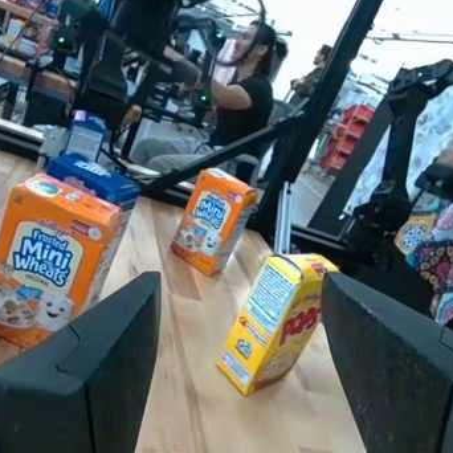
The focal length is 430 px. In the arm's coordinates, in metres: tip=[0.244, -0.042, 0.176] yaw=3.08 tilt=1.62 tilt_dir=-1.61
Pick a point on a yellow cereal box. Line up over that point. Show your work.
Yellow cereal box: at (277, 321)
Spot straight below the gripper: below the picture
Error right in the picture ≈ 0.093 m
Error up in the picture ≈ 0.218 m
Picture right, in the arm's axes = (cos(yaw), sin(yaw)) = (cos(3.08), sin(3.08)) = (-0.998, 0.062)
Picture up, in the arm's axes = (-sin(yaw), cos(yaw)) = (-0.062, -0.998)
Move = error right * picture right + error up * picture up = 0.093 * (-0.998, 0.062) + 0.218 * (-0.062, -0.998) = (-0.106, -0.212) m
Target = tip + move = (0.244, -0.042) + (-0.106, -0.212) = (0.138, -0.254) m
Distance to move = sqrt((-0.106)^2 + (-0.212)^2) = 0.237 m
Lined up already (within 0.02 m)? 0.237 >= 0.02, so no
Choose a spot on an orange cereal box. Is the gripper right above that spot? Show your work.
Orange cereal box: at (221, 203)
Spot straight below the gripper: below the picture
Error right in the picture ≈ 0.038 m
Error up in the picture ≈ 0.439 m
Picture right, in the arm's axes = (cos(yaw), sin(yaw)) = (cos(3.08), sin(3.08)) = (-0.998, 0.062)
Picture up, in the arm's axes = (-sin(yaw), cos(yaw)) = (-0.062, -0.998)
Move = error right * picture right + error up * picture up = 0.038 * (-0.998, 0.062) + 0.439 * (-0.062, -0.998) = (-0.065, -0.436) m
Target = tip + move = (0.244, -0.042) + (-0.065, -0.436) = (0.179, -0.478) m
Distance to move = sqrt((-0.065)^2 + (-0.436)^2) = 0.441 m
Lined up (within 0.02 m)? 0.441 >= 0.02, so no
